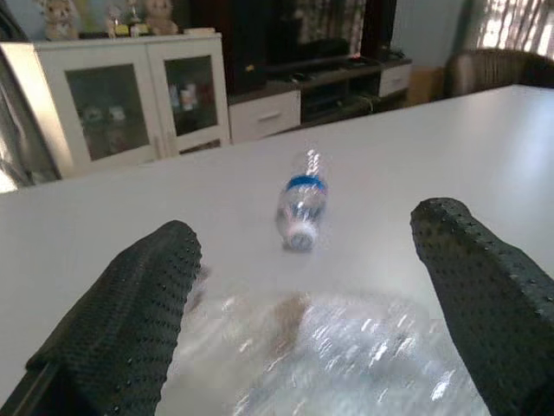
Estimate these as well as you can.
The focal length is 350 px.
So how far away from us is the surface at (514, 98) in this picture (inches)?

37.6 in

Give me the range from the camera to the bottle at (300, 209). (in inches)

15.5 in

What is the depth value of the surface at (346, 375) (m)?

0.194 m

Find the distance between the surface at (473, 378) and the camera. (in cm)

7.3 cm

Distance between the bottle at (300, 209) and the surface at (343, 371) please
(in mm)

216 mm

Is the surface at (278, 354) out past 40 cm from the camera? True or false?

False

